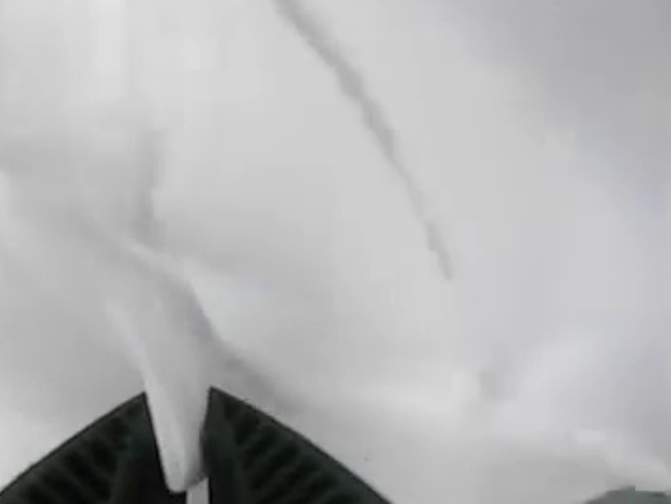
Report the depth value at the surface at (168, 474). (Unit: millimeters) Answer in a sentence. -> The camera is 124 millimeters from the surface at (168, 474).
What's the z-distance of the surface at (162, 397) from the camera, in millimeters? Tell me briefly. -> Approximately 127 millimeters.
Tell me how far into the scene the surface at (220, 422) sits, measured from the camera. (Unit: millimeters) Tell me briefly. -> Approximately 121 millimeters.
